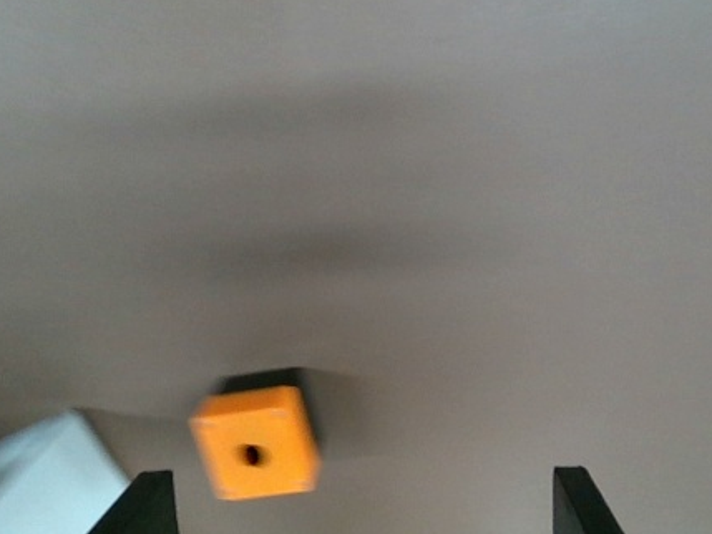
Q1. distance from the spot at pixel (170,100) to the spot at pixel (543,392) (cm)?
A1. 37.1 cm.

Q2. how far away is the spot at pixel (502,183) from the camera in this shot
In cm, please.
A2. 46.6 cm.

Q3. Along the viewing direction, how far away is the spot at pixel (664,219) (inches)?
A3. 18.0 in.

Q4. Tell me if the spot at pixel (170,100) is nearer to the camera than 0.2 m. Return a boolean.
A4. False

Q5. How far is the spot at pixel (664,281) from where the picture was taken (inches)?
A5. 18.7 in.

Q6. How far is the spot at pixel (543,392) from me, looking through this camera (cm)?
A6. 52.3 cm.

